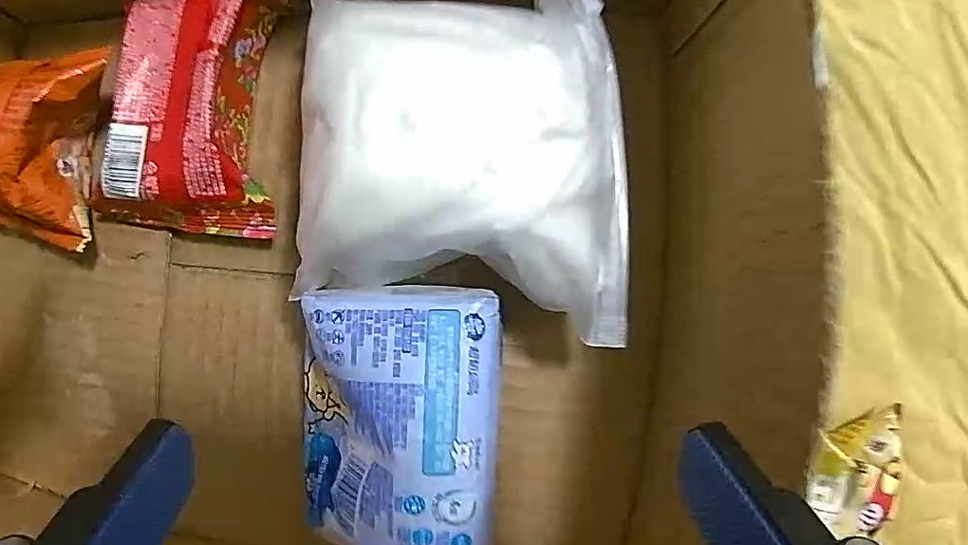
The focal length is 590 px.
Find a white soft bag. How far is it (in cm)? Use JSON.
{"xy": [448, 144], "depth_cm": 15.6}
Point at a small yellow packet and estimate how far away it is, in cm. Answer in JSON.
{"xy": [862, 463], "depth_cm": 16.2}
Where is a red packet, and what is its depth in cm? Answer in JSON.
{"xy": [192, 108], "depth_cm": 18.9}
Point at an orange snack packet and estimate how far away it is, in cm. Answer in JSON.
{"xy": [27, 144], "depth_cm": 18.1}
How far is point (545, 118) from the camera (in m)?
0.158
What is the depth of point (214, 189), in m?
0.198
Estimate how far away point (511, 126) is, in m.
0.157
